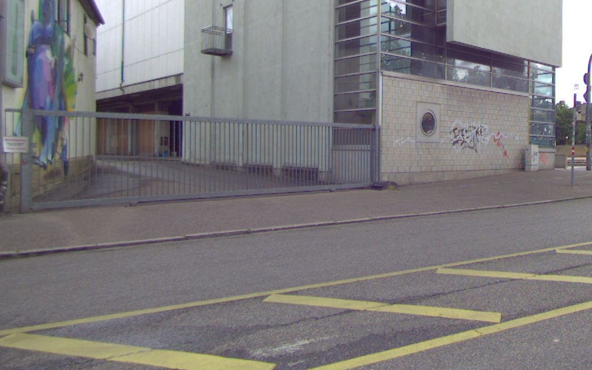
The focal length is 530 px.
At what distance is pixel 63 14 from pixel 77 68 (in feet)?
10.0

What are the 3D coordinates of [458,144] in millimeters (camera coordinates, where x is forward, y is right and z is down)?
(19888, 6299, -1468)

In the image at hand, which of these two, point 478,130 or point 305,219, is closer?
point 305,219

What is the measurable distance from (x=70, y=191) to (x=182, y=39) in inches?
617

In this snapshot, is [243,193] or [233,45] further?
[233,45]

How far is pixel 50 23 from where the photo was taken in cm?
1632

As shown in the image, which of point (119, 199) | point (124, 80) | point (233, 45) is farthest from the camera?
point (124, 80)

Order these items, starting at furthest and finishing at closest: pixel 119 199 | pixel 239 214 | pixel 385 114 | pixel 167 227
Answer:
pixel 385 114 > pixel 119 199 > pixel 239 214 > pixel 167 227

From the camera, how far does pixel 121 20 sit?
131 ft

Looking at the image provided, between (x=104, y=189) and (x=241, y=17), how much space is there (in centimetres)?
1142

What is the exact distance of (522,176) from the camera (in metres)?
18.0

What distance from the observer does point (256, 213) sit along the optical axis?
36.5ft

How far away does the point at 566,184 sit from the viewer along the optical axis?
15.6 metres

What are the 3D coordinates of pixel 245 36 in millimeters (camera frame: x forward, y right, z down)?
(23601, -2176, -6256)

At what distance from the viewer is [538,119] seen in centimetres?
2339

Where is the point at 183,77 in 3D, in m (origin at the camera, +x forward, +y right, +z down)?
(28.29, -5.65, -5.34)

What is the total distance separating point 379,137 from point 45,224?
10415 millimetres

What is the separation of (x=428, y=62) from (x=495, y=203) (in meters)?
8.20

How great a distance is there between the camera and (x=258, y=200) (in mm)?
12664

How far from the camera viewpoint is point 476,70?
20840 mm

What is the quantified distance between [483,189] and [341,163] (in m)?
5.40

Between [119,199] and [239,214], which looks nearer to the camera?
[239,214]

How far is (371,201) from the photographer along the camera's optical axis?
12.7m
